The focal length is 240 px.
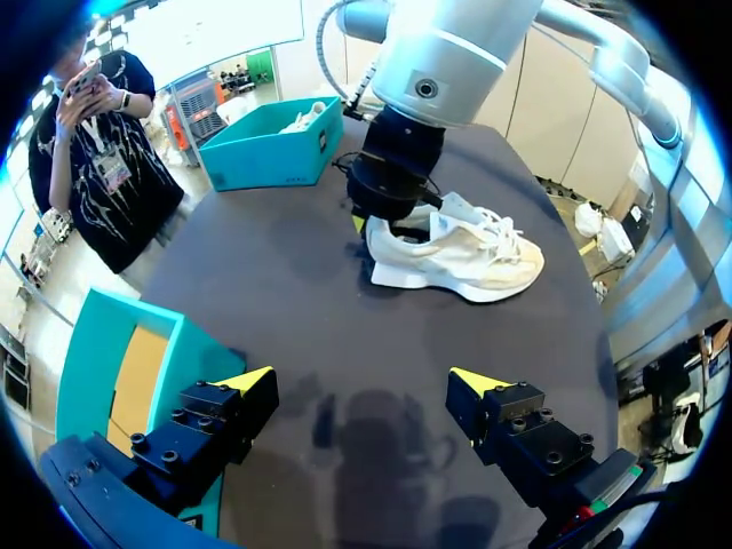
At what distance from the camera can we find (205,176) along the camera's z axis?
221.8 cm

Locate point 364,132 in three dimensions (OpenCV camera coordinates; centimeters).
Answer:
(0.1, -50.4, 71.8)

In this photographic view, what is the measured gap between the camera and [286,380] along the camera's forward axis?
0.282 m

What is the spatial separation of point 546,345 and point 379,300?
0.281 m

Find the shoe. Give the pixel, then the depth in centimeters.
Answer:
[458, 247], 28.2 centimeters

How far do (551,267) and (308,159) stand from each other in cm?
55.8

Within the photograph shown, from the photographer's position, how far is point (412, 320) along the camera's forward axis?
0.328m

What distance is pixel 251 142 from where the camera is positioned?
1.397 ft

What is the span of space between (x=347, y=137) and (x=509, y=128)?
74.39 inches

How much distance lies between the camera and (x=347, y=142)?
667 millimetres

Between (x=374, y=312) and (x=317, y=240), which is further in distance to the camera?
(x=317, y=240)

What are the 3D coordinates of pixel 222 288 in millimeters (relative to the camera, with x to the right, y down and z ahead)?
(-243, 16, 366)

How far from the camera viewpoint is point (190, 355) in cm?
18.4

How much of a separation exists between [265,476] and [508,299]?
1.427 ft

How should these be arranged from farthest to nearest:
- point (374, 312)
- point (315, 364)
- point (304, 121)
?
point (304, 121) > point (374, 312) > point (315, 364)

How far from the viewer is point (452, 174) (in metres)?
0.554

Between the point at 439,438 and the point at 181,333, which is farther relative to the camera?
the point at 439,438

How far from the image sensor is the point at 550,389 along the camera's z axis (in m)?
0.251
